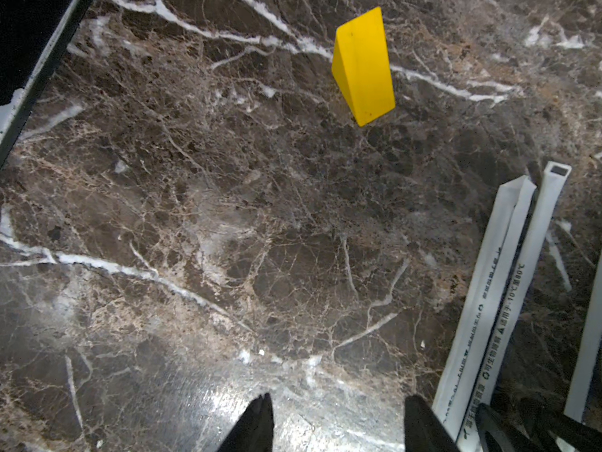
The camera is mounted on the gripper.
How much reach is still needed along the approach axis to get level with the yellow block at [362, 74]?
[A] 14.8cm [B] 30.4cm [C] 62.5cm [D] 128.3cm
[A] 14.8cm
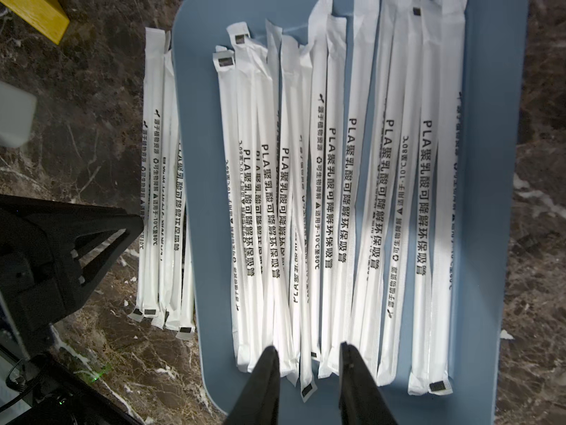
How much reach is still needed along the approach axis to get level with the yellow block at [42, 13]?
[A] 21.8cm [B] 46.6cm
[A] 21.8cm
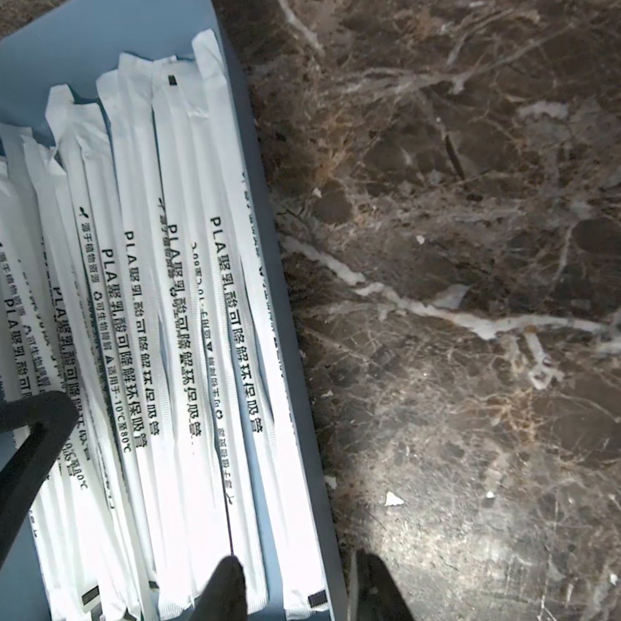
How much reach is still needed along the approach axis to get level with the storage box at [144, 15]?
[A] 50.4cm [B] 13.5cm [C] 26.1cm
[B] 13.5cm
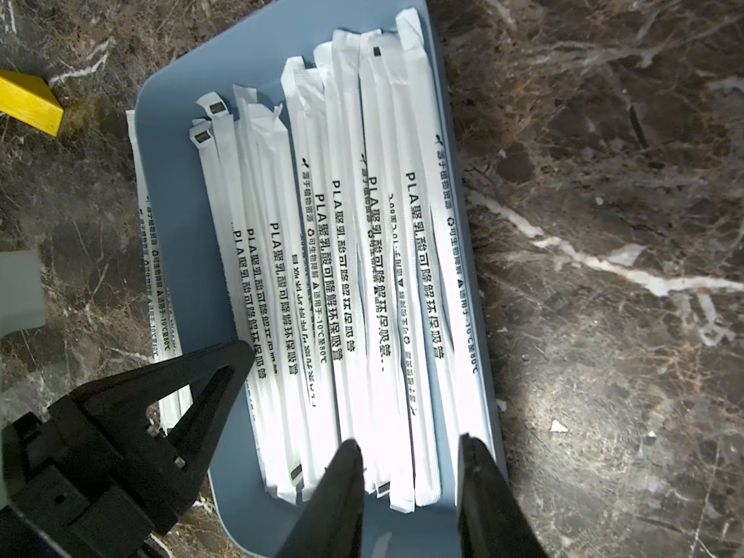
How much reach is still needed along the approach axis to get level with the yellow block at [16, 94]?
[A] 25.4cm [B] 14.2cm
[A] 25.4cm
